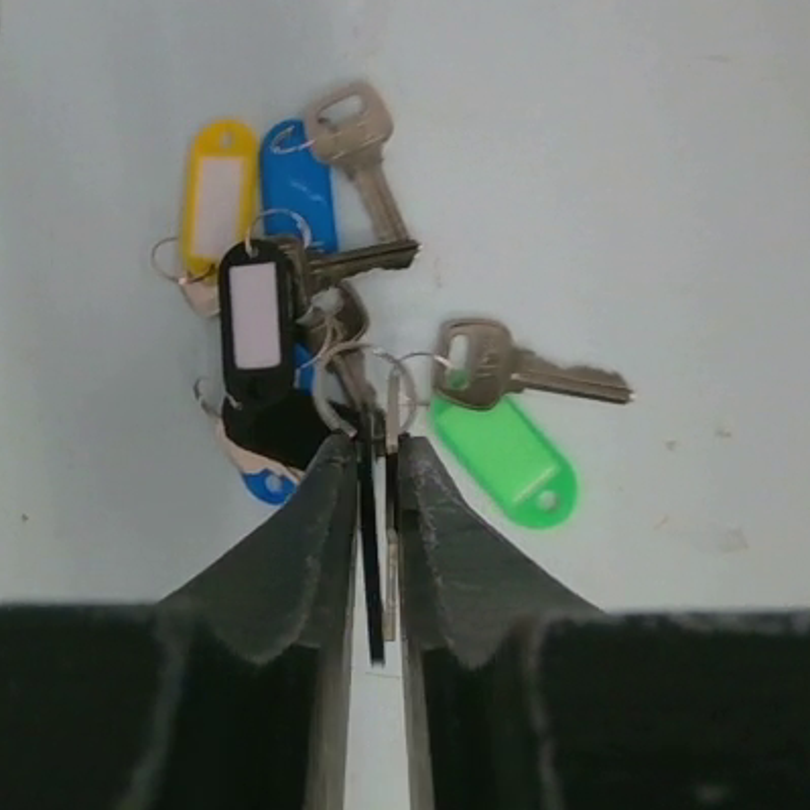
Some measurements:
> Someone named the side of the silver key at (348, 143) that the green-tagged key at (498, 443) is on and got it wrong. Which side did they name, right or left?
Left
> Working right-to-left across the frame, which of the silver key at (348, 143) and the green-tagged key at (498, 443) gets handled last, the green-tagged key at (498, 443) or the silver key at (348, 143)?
The silver key
